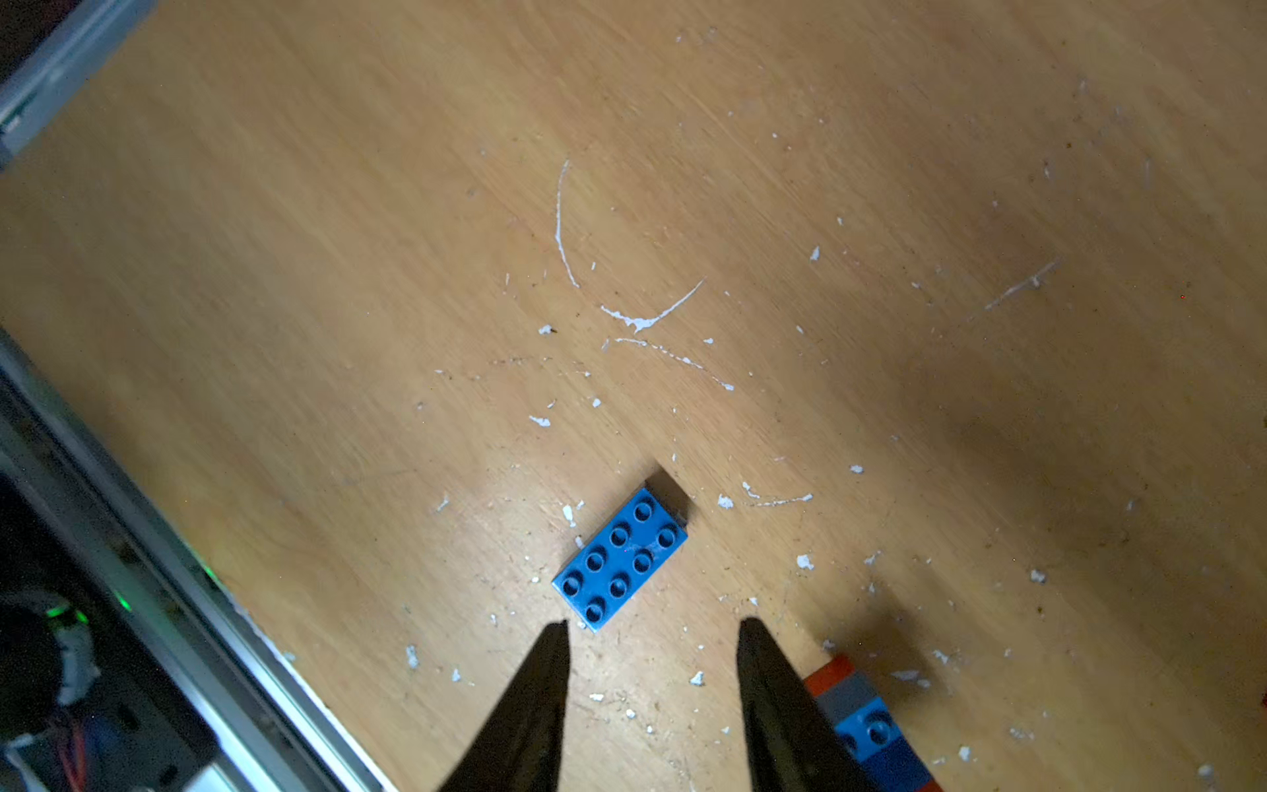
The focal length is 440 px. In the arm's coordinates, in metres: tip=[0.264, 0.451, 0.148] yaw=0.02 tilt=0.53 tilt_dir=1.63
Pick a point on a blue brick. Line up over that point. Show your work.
Blue brick: pixel (631, 548)
Spot straight below the gripper: (649, 522)
Offset right in the image ≈ -0.009 m
Offset up in the image ≈ -0.012 m
Image right, in the arm's axes = (cos(yaw), sin(yaw)) = (cos(0.02), sin(0.02)) = (1.000, 0.020)
Image up, in the arm's axes = (-sin(yaw), cos(yaw)) = (-0.020, 1.000)
Move = offset right · image right + offset up · image up = -0.009 · (1.000, 0.020) + (-0.012) · (-0.020, 1.000) = (-0.009, -0.012) m
Target = tip + move = (0.264, 0.451) + (-0.009, -0.012) = (0.255, 0.439) m
Length of the move = √((-0.009)² + (-0.012)²) = 0.015 m
Lined up to begin with (within 0.02 m)? 0.015 < 0.02, so yes
